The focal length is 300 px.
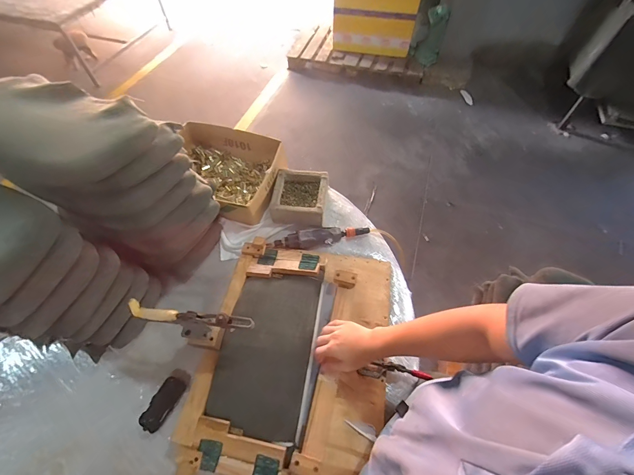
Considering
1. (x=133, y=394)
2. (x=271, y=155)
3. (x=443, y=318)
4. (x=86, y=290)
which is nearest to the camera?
(x=443, y=318)

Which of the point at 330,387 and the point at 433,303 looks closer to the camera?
the point at 330,387

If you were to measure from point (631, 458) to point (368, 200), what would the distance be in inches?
77.84

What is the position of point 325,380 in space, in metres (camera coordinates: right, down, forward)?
(0.018, 0.316, 0.663)

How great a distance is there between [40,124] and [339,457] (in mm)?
994

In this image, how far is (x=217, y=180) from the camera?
1.04m

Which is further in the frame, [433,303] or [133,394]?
[433,303]

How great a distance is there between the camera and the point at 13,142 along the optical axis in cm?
68.6

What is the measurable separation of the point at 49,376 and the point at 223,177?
0.71m

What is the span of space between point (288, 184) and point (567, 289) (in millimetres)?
801

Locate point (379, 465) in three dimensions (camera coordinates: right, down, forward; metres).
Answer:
(0.092, 0.333, 0.441)

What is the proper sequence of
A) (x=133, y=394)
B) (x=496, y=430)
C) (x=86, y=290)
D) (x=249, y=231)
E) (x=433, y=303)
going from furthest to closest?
(x=433, y=303) → (x=249, y=231) → (x=133, y=394) → (x=86, y=290) → (x=496, y=430)

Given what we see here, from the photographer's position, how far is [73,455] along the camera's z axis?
0.66 metres

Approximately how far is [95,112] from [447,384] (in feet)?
2.72

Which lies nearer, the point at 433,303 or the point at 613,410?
the point at 613,410

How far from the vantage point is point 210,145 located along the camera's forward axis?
1120mm

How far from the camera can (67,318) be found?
0.62 m

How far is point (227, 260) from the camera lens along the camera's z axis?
90.3 centimetres

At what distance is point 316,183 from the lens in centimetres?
98.2

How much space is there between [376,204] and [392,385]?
1488 mm

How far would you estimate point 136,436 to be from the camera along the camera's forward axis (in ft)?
2.23

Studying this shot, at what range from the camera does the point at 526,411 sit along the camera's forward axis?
230mm

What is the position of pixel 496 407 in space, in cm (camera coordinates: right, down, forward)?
(15.6, 14.7, 26.1)
